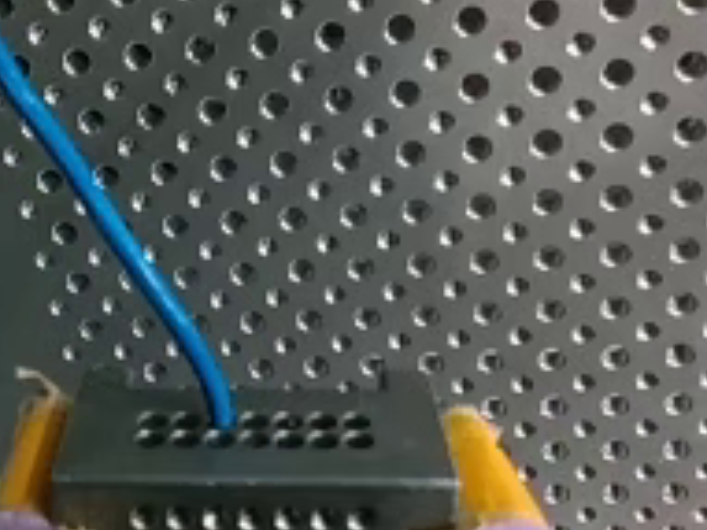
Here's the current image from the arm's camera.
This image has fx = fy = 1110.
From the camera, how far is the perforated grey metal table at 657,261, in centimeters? 36.2 cm
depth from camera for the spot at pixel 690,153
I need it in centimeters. 34.3 cm
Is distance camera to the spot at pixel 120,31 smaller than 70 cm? yes
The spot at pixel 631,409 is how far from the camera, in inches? 15.5 in
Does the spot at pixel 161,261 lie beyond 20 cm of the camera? yes
